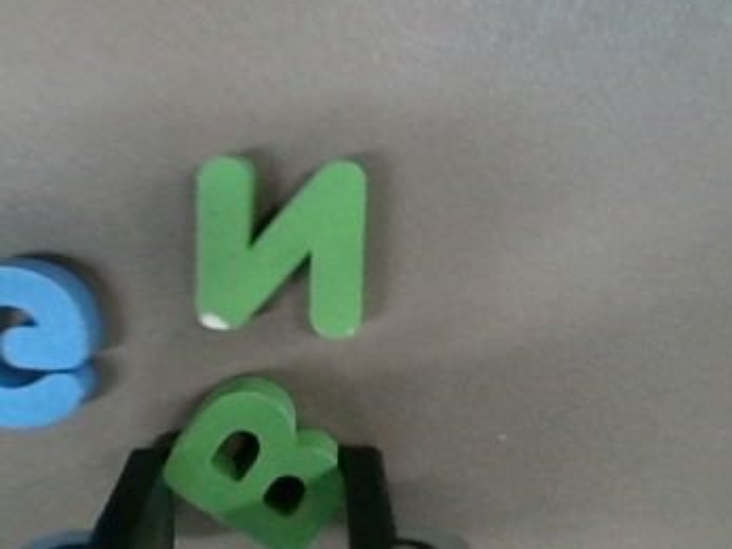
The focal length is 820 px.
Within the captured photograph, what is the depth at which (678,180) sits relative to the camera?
147 mm

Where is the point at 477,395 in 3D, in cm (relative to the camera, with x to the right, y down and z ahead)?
(2.0, 2.2, 15.7)

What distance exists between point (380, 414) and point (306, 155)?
5.1cm

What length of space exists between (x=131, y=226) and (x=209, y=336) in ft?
0.083

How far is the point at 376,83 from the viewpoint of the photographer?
0.144 m

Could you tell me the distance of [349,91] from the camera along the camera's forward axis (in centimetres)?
14.4

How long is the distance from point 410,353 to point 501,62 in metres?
0.056

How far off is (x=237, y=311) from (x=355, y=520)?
40mm

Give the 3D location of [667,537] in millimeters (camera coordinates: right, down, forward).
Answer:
(56, 49, 162)

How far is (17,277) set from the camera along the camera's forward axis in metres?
0.145

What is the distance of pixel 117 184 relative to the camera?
149 mm

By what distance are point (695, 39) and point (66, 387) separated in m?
0.128

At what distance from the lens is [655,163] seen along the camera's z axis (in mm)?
147

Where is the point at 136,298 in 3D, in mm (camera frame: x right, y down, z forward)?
(-44, 4, 154)

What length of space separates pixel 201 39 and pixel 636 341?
96mm

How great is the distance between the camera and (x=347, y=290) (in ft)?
0.473

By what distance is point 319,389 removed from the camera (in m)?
0.157

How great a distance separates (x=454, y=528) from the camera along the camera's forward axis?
163mm
